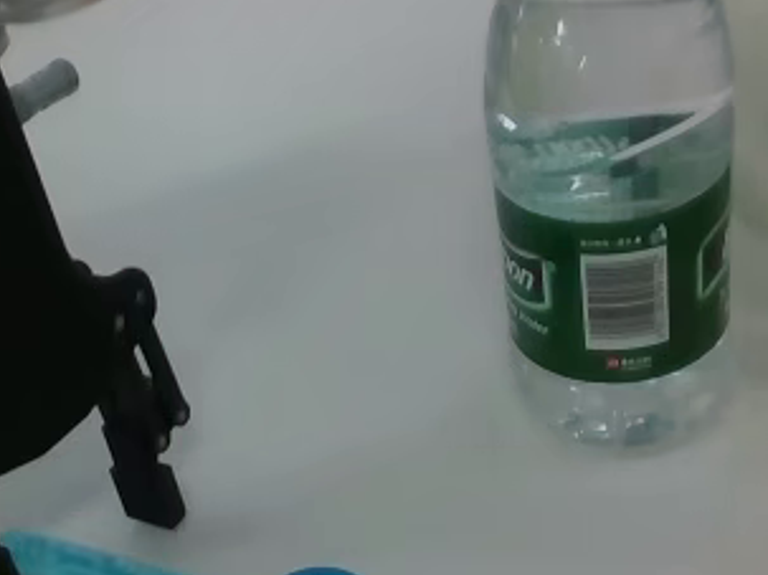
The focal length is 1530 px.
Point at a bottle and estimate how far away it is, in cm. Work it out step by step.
Pixel: (612, 49)
Edges: (487, 115), (731, 115)
Apparent size = 731 - 487 = 244 px
Actual size ≈ 5.7 cm
Depth = focal length × actual size / apparent size = 1530 × 5.7 / 244 = 35.7 cm
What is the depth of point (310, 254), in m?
0.538
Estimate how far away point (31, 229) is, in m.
0.354
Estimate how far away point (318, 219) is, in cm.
55.5
